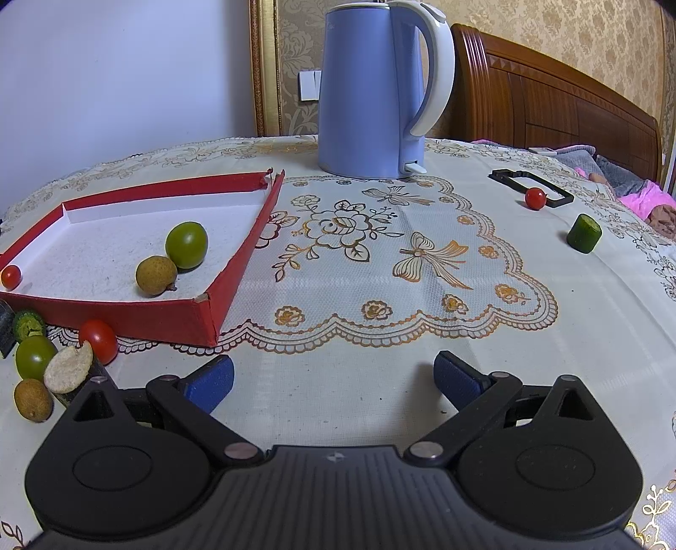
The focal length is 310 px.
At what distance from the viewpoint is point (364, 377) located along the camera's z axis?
0.153 meters

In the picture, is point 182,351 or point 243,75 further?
point 243,75

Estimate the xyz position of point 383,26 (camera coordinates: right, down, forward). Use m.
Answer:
(0.058, -0.291, 0.270)

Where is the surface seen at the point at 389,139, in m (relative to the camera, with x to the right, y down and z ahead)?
(0.069, -0.171, 0.349)

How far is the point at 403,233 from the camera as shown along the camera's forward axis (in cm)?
26.4

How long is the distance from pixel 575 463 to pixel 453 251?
0.218 meters

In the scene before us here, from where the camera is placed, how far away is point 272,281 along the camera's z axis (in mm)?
217

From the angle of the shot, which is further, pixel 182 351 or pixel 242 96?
pixel 242 96

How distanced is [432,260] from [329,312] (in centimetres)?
9.3

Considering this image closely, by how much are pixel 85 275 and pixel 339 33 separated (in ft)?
1.238

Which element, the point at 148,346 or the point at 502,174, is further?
the point at 502,174

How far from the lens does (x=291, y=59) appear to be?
715 millimetres

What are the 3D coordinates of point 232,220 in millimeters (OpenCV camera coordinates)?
(-95, -57, 284)

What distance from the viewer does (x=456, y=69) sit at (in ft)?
2.692

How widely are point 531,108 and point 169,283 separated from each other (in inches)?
48.33

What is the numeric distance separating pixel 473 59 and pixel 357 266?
96.9 centimetres

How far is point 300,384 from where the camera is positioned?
0.491 ft

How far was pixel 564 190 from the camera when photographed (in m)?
0.371

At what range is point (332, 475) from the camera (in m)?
0.049

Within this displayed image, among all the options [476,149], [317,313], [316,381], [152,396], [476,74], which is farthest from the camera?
[476,74]

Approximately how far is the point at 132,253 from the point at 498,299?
1.005 feet

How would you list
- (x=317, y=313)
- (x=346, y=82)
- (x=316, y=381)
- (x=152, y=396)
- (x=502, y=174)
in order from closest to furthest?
(x=152, y=396), (x=316, y=381), (x=317, y=313), (x=346, y=82), (x=502, y=174)

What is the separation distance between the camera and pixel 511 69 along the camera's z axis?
78.1 centimetres
